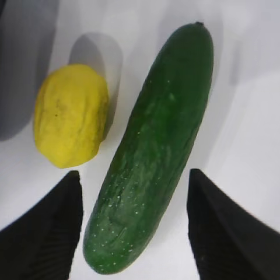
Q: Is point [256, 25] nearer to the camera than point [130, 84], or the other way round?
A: point [256, 25]
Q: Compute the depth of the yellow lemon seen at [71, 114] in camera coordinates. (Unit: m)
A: 0.199
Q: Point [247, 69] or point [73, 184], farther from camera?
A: point [247, 69]
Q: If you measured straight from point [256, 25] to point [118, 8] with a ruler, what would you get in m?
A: 0.109
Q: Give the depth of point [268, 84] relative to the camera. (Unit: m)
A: 0.191
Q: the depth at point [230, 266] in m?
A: 0.072
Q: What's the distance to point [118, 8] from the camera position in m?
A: 0.233
